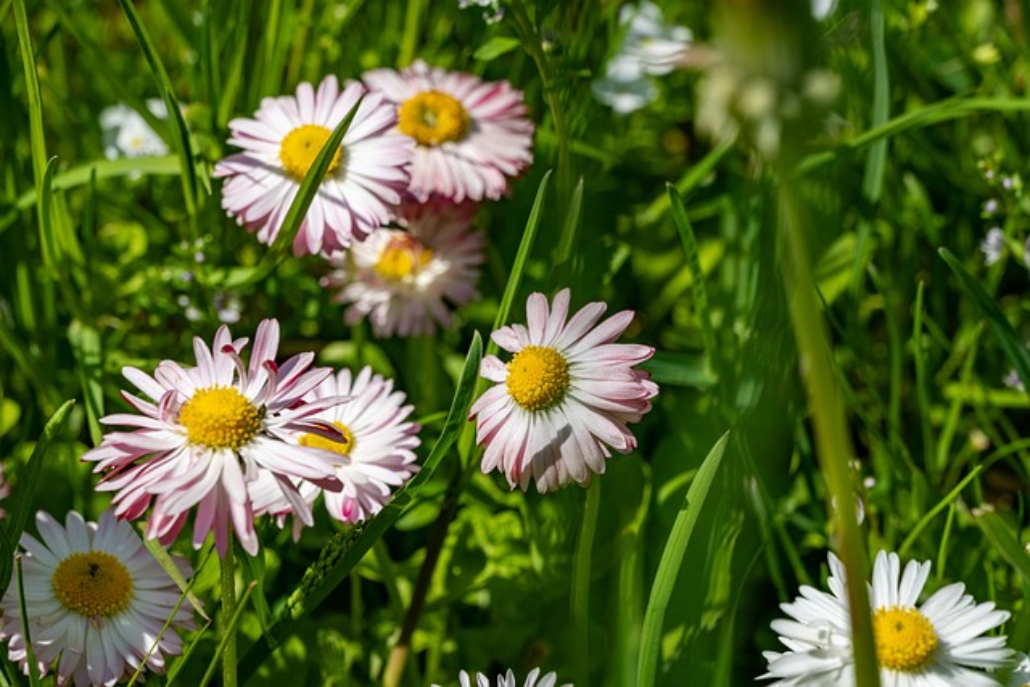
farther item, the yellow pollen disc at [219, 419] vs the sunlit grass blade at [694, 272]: the sunlit grass blade
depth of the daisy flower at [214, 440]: 8.6 inches
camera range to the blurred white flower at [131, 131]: 13.5 inches
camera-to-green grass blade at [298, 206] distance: 10.0 inches
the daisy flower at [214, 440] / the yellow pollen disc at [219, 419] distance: 0.1 inches
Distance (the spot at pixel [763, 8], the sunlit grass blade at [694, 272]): 4.0 inches
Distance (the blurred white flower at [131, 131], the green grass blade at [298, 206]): 3.9 inches
